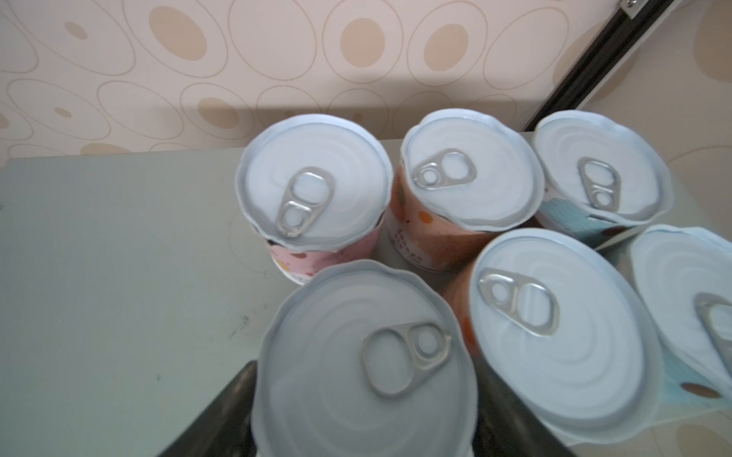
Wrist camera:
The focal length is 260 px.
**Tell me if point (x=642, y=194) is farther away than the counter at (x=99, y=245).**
no

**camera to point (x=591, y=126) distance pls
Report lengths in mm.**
155 mm

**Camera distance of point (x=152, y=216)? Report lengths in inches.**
6.8 in

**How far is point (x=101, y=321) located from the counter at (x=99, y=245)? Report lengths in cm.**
4.7 cm

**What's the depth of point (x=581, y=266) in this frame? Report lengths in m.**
0.113 m

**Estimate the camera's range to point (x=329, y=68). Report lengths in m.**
0.356 m

